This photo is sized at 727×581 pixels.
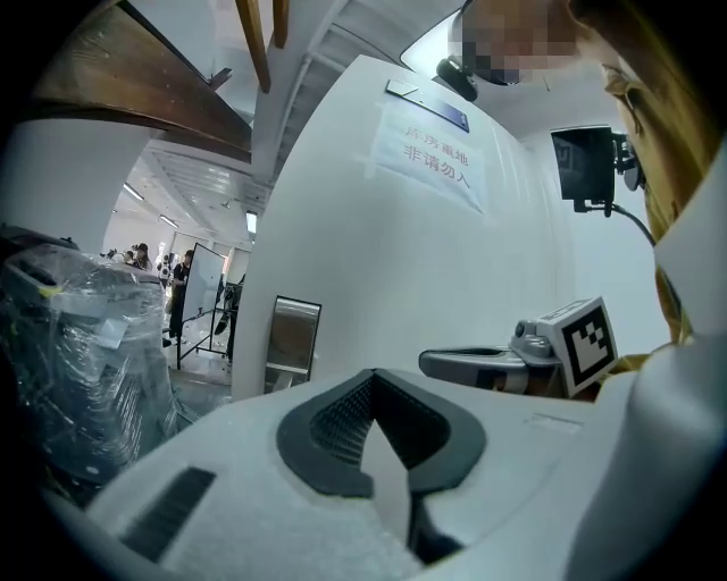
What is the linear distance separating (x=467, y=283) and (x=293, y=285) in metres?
0.334

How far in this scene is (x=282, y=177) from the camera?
249 mm

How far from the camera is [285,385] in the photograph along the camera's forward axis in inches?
8.91

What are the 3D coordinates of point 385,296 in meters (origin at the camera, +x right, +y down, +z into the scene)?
(0.033, 0.016, 0.285)

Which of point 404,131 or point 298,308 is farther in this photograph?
point 404,131

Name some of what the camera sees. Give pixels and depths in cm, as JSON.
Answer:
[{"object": "paper sign", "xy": [437, 153], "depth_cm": 33.0}]

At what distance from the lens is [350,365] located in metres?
0.266

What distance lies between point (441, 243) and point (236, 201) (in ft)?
9.150

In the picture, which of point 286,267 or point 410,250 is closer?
point 286,267

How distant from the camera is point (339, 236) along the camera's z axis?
270 mm

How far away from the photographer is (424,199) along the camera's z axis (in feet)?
1.025

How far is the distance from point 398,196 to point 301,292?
243 millimetres

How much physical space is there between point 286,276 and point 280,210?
110 mm

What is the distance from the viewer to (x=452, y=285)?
0.320 meters

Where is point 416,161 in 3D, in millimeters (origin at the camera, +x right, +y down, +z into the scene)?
(109, -271, 313)

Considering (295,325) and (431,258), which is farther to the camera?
(431,258)

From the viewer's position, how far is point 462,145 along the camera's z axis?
356 millimetres

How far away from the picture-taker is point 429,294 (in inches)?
12.05
